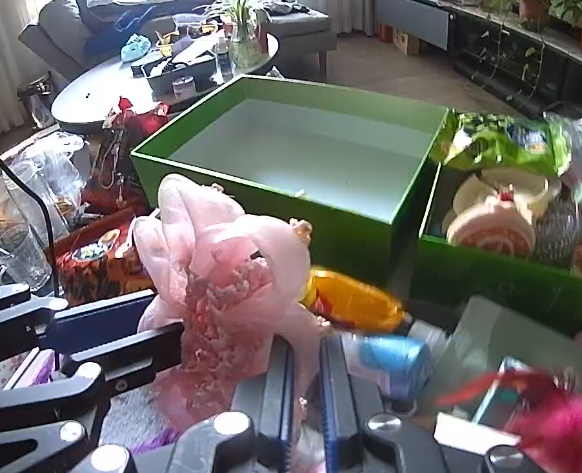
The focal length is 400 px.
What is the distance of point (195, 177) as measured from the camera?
33.7 centimetres

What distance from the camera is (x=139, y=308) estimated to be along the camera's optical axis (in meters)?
0.162

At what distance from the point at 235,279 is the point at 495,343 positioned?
0.596 ft

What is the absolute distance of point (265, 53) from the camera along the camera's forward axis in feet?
3.558

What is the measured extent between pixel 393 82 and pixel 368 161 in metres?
1.649

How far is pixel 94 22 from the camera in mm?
1348

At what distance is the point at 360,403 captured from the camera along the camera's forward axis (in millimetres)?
85

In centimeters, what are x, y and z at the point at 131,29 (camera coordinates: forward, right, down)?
(133.9, -64.4, -82.8)

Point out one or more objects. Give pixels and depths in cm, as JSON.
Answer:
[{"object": "flower", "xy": [220, 269], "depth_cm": 12.0}]

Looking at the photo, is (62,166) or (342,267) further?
(62,166)

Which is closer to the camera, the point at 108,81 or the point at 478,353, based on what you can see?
the point at 478,353

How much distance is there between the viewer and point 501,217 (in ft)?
0.768

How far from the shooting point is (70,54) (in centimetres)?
135.6

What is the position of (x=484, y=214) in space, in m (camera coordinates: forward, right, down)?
(0.238, 0.127, -0.015)

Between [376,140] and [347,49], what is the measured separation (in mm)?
2134

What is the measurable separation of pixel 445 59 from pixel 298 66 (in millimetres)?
880

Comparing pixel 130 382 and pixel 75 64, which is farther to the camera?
pixel 75 64

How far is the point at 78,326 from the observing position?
0.144 meters
